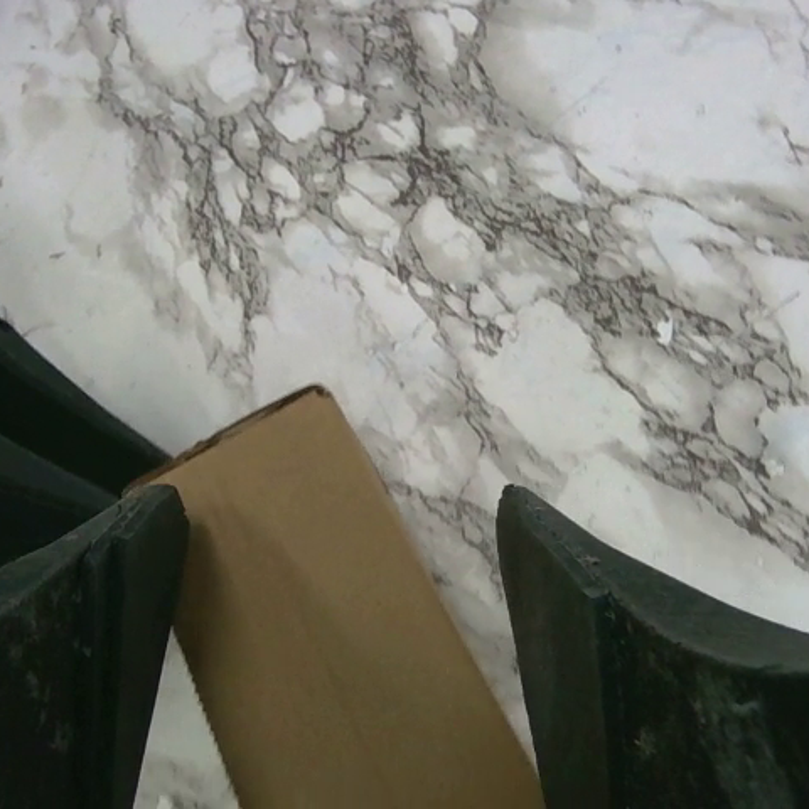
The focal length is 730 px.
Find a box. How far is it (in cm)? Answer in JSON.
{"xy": [319, 605], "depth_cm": 14.1}
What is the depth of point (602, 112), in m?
0.279
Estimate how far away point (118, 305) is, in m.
0.291
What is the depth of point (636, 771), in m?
0.074
